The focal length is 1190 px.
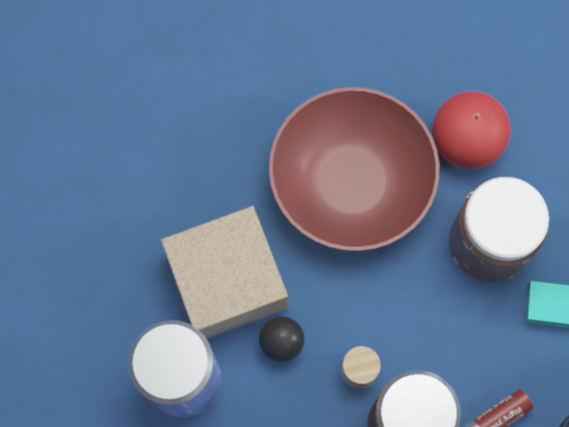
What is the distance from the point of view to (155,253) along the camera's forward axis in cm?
107.5

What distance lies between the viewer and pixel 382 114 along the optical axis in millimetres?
1079

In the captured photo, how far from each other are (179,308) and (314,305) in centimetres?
12.0

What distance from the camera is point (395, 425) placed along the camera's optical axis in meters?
0.914

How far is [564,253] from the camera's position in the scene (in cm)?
107.3

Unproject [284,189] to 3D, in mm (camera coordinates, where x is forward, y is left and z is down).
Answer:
(1062, 0, -22)

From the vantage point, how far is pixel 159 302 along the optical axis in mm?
1064

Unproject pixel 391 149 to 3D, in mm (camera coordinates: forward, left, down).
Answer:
(1089, -98, -59)

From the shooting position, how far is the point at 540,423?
1034mm

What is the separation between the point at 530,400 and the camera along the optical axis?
101.9 centimetres

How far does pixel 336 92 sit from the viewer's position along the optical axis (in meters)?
1.065

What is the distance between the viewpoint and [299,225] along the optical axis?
103.3 cm

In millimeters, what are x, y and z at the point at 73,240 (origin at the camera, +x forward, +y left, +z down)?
(1079, 191, 25)
